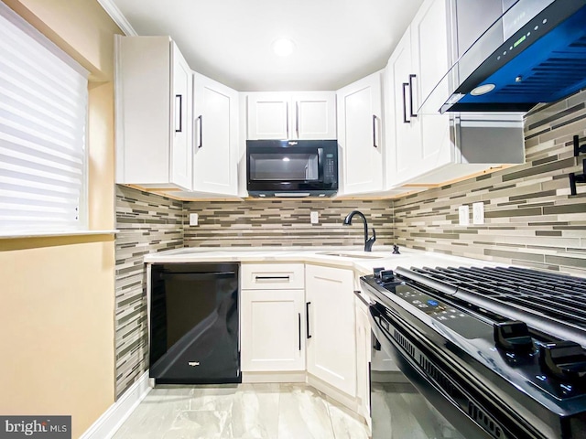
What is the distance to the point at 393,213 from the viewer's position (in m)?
2.39

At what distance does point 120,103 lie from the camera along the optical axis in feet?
4.99

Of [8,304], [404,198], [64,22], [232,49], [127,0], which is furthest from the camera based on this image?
[404,198]

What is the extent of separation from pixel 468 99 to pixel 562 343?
0.88 meters

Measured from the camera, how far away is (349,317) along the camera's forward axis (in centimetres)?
154

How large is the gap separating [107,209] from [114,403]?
3.56 ft

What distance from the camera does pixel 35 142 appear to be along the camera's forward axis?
1.13 m

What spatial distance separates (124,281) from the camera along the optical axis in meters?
1.55

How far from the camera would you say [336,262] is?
1612 mm

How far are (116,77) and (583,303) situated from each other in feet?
7.21

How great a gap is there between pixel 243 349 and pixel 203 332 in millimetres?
295

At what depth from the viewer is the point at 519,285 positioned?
77cm

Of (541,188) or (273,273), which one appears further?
(273,273)

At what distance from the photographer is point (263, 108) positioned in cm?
209

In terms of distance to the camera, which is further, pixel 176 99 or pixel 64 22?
pixel 176 99

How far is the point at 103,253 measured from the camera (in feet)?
4.56

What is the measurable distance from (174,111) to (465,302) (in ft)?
5.63

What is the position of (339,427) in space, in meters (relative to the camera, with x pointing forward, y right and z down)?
(1.41, 0.25, 1.14)

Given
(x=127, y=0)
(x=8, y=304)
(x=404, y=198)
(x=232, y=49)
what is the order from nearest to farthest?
(x=8, y=304) < (x=127, y=0) < (x=232, y=49) < (x=404, y=198)

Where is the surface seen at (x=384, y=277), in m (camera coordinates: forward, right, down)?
(0.99, 0.35, 0.22)

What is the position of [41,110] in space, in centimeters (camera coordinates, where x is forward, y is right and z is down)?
(116, -114, -49)

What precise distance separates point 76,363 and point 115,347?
0.83 feet

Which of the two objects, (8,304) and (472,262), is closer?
(8,304)
